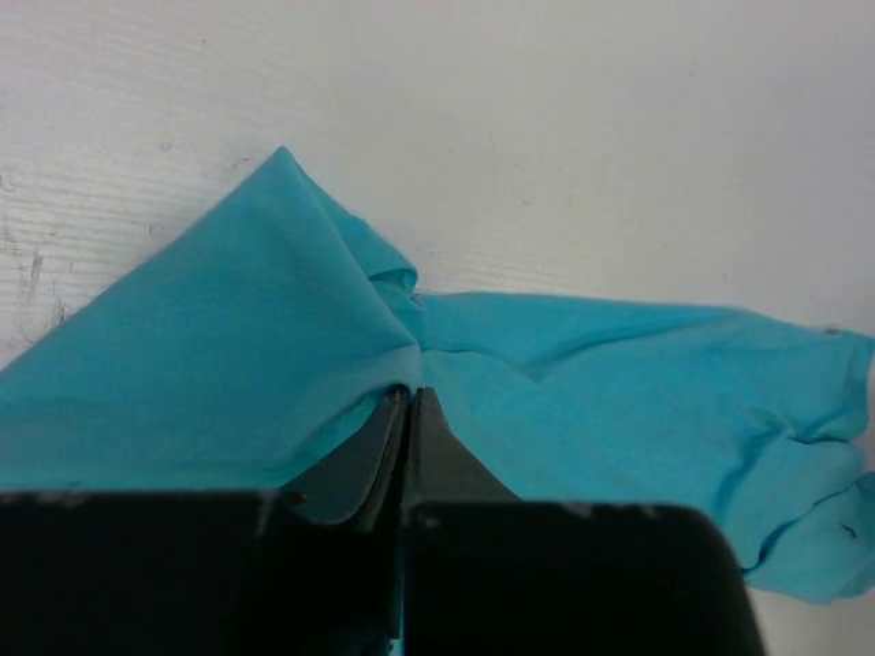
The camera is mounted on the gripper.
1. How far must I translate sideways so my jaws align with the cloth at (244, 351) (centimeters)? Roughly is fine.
7 left
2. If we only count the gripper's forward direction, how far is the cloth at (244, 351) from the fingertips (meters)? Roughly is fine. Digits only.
0.04
